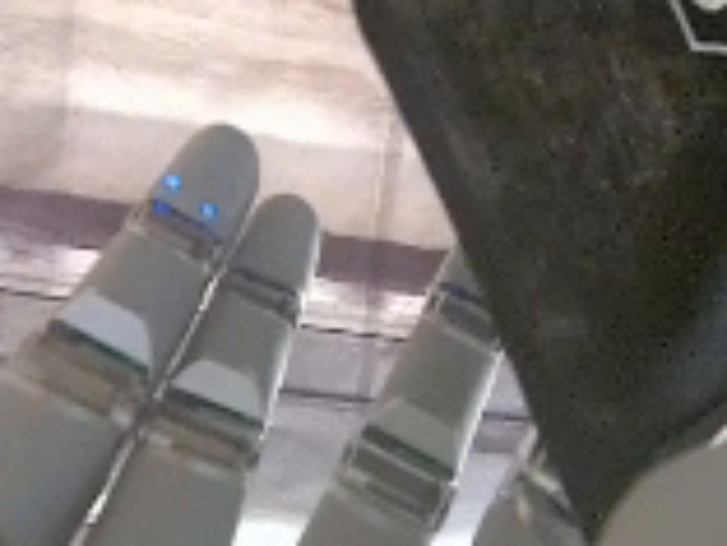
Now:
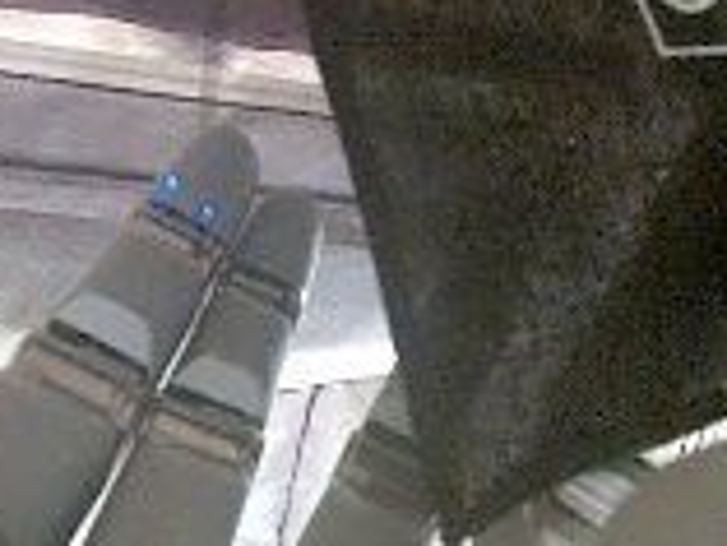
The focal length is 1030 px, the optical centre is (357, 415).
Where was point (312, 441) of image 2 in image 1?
out of view
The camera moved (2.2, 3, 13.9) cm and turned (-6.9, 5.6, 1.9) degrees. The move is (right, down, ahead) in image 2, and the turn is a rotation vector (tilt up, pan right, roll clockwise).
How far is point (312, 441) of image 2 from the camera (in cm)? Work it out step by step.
Match in image 1: out of view, so can't triangulate
Estimated depth ≈ 74.3 cm
